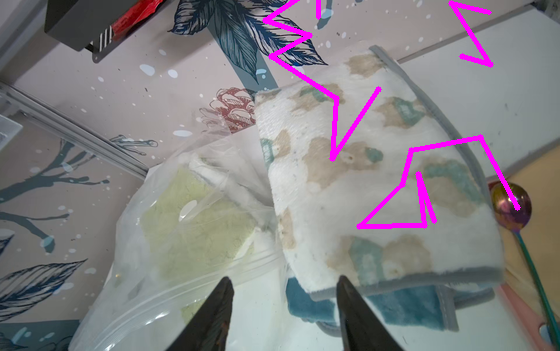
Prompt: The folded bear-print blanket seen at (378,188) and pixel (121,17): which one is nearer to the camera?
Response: That's the folded bear-print blanket seen at (378,188).

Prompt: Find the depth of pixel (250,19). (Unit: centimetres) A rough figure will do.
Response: Somewhere near 44cm.

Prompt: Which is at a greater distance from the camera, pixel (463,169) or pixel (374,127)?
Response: Pixel (374,127) is farther.

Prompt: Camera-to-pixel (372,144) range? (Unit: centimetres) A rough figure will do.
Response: Maybe 23cm.

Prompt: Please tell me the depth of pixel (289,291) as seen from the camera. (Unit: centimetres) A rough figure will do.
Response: 24cm or so.

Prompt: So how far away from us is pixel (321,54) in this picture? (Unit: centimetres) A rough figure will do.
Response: Estimated at 50cm.

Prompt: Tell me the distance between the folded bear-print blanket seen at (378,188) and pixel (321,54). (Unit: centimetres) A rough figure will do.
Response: Approximately 42cm.

